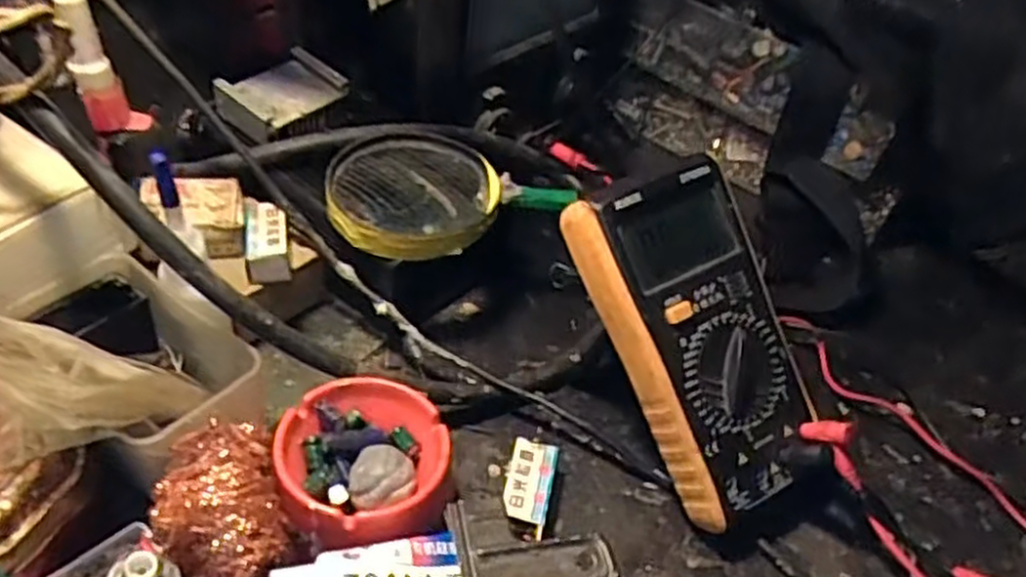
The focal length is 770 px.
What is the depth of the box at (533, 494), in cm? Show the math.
Edges: (553, 444), (534, 539)
Actual size ≈ 4.7 cm
Size in the image = √((553 - 534)² + (539 - 444)²) = 97 px
Depth = focal length · actual size / size in the image = 770 · 4.7 / 97 = 37.3 cm
